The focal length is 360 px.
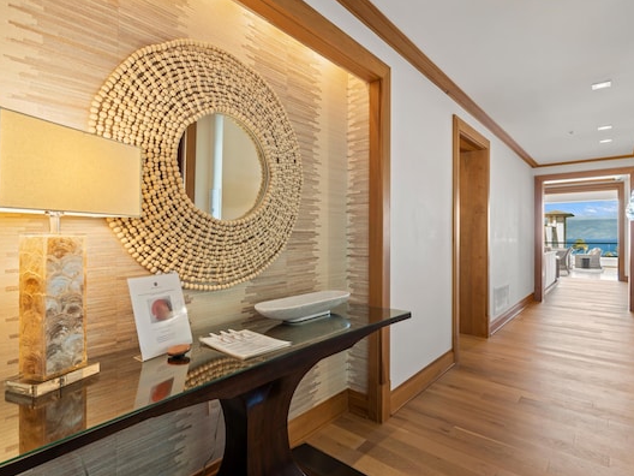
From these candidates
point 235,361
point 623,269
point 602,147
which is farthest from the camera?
point 623,269

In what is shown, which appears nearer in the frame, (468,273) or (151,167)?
(151,167)

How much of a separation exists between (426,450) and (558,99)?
3.43m

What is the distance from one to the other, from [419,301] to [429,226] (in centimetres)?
61

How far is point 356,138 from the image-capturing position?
2500mm

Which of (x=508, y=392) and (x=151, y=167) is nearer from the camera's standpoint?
(x=151, y=167)

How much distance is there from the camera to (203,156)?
162 centimetres

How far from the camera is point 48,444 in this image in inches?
28.5

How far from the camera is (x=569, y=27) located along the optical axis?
7.66ft

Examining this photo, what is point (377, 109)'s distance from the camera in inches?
94.0

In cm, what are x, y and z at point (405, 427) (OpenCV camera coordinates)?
(56, 121, 233)

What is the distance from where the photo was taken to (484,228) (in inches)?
168

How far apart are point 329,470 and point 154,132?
5.85 feet

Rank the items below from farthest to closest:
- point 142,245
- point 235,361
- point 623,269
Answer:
1. point 623,269
2. point 142,245
3. point 235,361

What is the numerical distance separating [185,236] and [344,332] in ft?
2.57

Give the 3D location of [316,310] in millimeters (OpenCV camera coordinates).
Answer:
(-4, 347, 1733)

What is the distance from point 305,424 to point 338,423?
0.27m

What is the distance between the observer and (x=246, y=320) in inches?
71.2

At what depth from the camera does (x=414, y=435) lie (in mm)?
2242

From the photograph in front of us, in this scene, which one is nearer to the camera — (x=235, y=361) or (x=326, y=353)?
(x=235, y=361)

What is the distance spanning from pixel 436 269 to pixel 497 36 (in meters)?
1.77

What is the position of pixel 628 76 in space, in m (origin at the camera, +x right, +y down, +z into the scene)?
(2.59, -1.34, 3.03)

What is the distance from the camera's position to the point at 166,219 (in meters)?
1.46
